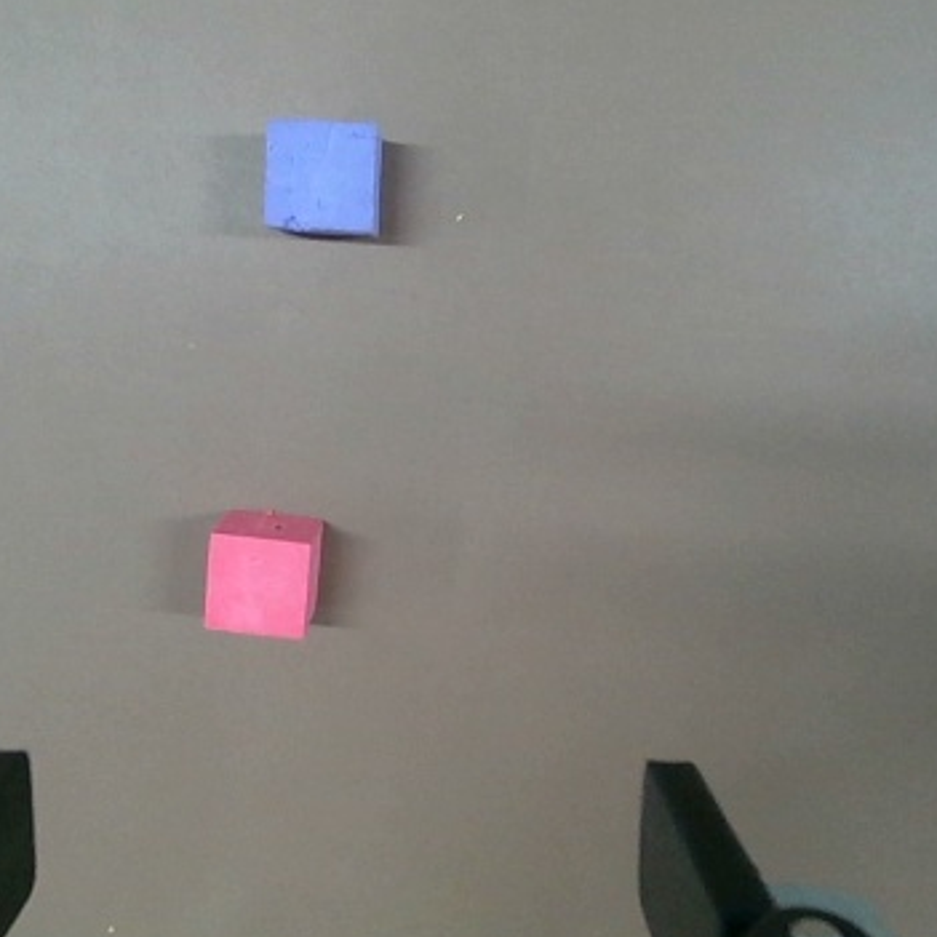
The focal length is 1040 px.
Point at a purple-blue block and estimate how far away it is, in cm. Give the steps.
Position in the image: (321, 164)
Opposite edges: (320, 234), (325, 122)
Apparent size = √((325 - 320)² + (234 - 122)²) = 112 px
Real size ≈ 6.1 cm
Distance from the camera = focal length × real size / apparent size = 1040 × 6.1 / 112 = 56.6 cm
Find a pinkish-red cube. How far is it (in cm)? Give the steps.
Position in the image: (262, 564)
Opposite edges: (256, 632), (269, 510)
Apparent size = √((269 - 256)² + (632 - 510)²) = 123 px
Real size ≈ 7.5 cm
Distance from the camera = focal length × real size / apparent size = 1040 × 7.5 / 123 = 63.4 cm
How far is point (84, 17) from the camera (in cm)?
62.0
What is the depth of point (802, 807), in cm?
67.6
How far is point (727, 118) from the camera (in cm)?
61.6
